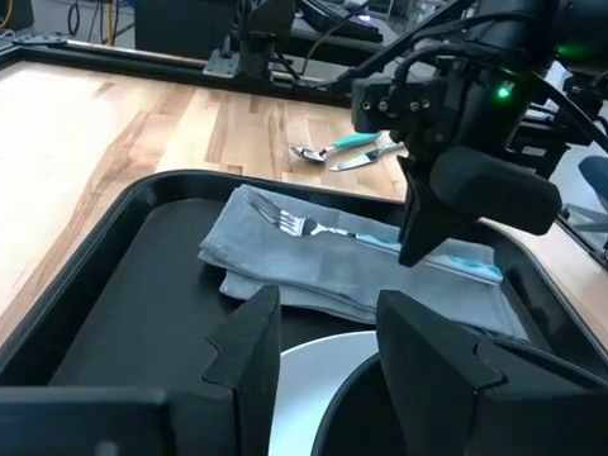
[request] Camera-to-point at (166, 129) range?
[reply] Looks like 50.2 centimeters.
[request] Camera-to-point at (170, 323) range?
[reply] Looks like 26.1 centimeters.
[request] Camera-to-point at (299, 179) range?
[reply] Looks like 45.9 centimeters.
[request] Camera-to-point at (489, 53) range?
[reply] Looks like 25.1 centimeters.
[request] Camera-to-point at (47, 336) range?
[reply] Looks like 21.8 centimeters.
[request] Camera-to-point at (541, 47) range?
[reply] Looks like 24.9 centimeters.
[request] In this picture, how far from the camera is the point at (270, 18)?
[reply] 62.6 centimeters from the camera.
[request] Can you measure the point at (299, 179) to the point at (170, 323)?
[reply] It comes to 24.4 centimeters.
